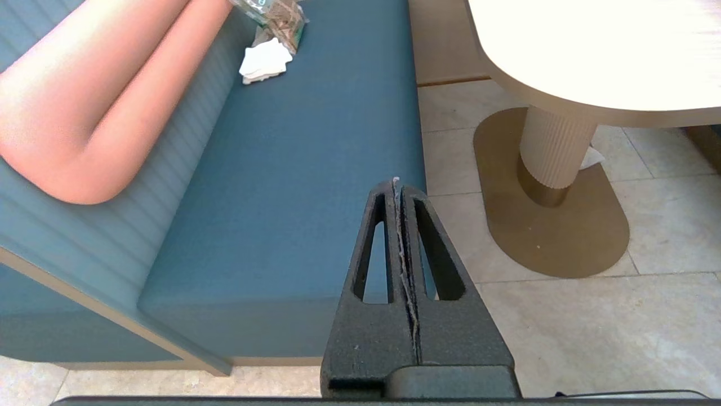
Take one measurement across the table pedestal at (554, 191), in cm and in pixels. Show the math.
Physical size ≈ 38.9 cm
Endpoints: (484, 204), (608, 182)
Size in the image = √((608 − 484)² + (204 − 182)²) = 126 px
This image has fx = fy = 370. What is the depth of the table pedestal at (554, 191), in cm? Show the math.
Depth = focal length × physical size ÷ size in the image = 370 × 38.9 ÷ 126 = 114.2 cm
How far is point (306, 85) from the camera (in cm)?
99.2
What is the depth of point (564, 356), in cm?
88.2
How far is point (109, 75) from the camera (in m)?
0.602
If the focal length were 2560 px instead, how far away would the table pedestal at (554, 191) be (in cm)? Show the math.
Depth = focal length × physical size ÷ size in the image = 2560 × 38.9 ÷ 126 = 790.3 cm
